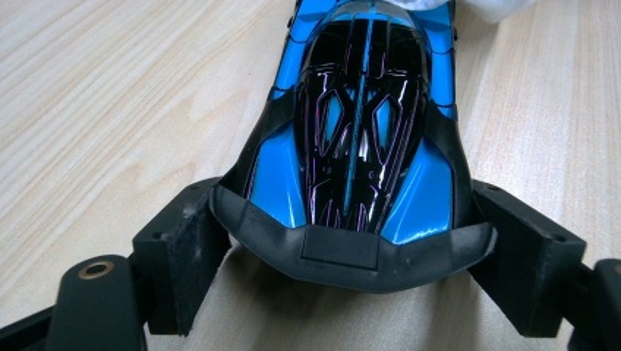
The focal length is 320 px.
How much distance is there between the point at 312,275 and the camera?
0.212 ft

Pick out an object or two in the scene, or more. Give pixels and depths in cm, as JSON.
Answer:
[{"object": "car", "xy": [359, 139], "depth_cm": 8.1}]

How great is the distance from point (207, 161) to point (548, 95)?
0.473 feet

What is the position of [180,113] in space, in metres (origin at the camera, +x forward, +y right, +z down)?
(0.141, -0.058, -0.028)

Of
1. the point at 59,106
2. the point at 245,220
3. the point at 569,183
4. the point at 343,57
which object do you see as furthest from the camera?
the point at 59,106

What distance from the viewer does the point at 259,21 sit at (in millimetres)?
169

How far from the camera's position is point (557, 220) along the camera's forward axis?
106 mm

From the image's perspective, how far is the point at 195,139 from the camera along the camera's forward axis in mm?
133

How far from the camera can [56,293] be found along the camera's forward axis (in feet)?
0.346

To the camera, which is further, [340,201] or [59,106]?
[59,106]

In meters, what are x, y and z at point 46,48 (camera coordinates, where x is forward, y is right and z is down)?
(0.170, -0.142, -0.068)

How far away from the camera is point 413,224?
0.238 ft

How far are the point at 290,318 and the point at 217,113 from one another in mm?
90

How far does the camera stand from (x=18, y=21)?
18.4 cm

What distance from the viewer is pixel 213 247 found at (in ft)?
0.267

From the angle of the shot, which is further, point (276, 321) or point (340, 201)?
point (276, 321)

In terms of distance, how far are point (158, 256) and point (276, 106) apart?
5.1 cm

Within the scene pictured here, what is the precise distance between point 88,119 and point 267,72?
0.084 meters
